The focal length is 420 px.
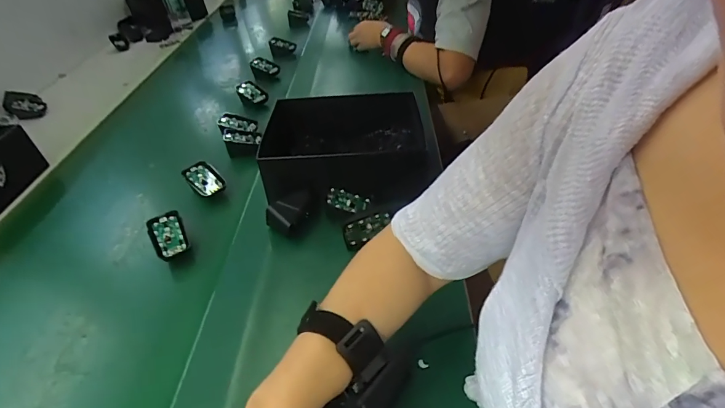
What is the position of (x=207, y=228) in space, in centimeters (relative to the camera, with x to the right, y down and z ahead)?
(-22.3, 3.6, 59.8)

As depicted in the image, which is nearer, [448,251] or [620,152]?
[620,152]

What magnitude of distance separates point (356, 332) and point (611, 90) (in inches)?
9.39

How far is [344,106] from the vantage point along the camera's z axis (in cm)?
67.5

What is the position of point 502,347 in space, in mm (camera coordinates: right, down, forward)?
(80, 82, 239)

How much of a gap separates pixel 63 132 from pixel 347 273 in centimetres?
111.0

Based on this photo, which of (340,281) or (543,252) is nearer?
(543,252)

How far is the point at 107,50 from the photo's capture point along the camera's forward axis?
3.801 ft

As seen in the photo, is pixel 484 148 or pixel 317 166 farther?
pixel 317 166

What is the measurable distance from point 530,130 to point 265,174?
1.190 ft

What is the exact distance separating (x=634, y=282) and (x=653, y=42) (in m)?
0.118

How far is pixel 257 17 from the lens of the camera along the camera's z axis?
4.339 ft

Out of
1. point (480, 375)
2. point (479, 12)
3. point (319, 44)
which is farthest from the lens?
point (319, 44)

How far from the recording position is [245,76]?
3.479 ft

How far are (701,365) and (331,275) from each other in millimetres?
389

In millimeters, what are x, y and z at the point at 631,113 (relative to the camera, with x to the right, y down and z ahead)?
(127, -42, 198)

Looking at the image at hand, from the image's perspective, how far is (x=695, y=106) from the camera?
0.608 ft

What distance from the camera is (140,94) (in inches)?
33.77

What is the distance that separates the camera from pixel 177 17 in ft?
3.859

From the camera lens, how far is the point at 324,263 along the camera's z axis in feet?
1.716

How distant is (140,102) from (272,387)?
76.3cm

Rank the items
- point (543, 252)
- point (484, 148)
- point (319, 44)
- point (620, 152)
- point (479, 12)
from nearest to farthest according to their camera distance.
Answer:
point (620, 152) → point (543, 252) → point (484, 148) → point (479, 12) → point (319, 44)

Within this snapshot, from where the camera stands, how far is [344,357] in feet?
1.065
